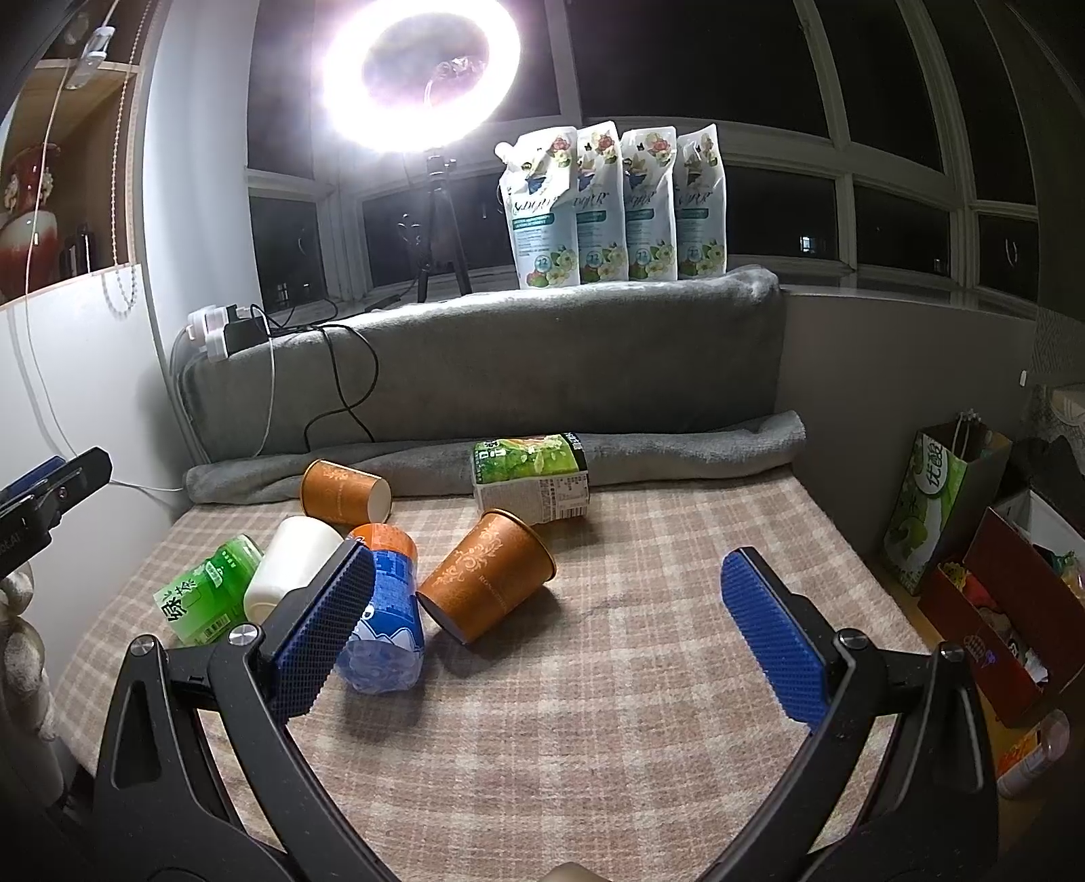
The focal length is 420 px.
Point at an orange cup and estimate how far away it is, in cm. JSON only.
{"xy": [499, 564], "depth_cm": 27.1}
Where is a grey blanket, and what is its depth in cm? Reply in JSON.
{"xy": [747, 448], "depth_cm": 39.9}
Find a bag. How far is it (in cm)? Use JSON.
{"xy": [536, 182], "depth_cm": 48.0}
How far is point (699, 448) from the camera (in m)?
0.409
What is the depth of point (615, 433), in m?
0.472
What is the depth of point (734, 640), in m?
0.238
